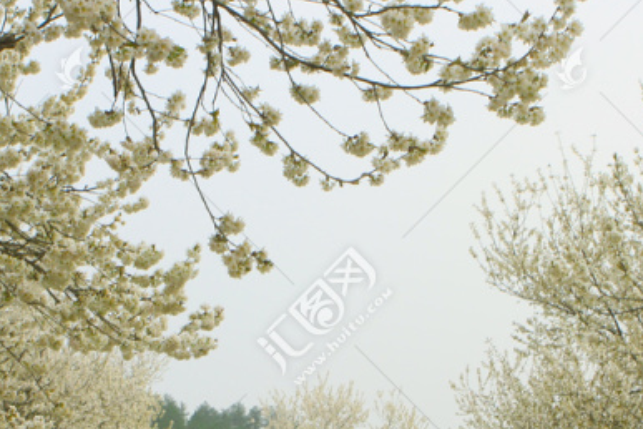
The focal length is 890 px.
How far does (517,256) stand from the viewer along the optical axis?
1133 cm

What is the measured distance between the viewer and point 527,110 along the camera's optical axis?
3287 mm

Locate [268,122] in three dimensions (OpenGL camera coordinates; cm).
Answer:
(-20, 34, -341)

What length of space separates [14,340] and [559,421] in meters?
7.34

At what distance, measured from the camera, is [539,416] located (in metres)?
10.8

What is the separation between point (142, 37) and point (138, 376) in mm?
16352

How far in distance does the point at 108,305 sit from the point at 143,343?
18.4 inches

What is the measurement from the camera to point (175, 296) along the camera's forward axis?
12.9ft

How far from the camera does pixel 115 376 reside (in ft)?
55.4

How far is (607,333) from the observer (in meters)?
9.57

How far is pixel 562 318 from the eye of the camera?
10.7 meters

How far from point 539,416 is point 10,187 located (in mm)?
8719

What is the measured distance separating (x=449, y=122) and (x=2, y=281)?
1.92 metres

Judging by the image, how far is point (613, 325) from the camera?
9.89 m

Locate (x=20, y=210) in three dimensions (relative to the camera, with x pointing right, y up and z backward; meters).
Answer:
(-1.12, 0.01, -3.34)

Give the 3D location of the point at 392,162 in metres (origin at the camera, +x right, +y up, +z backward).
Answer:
(0.28, 0.20, -3.52)

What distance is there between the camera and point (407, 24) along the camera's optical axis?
3.11 metres

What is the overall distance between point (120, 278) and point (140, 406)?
1519 cm
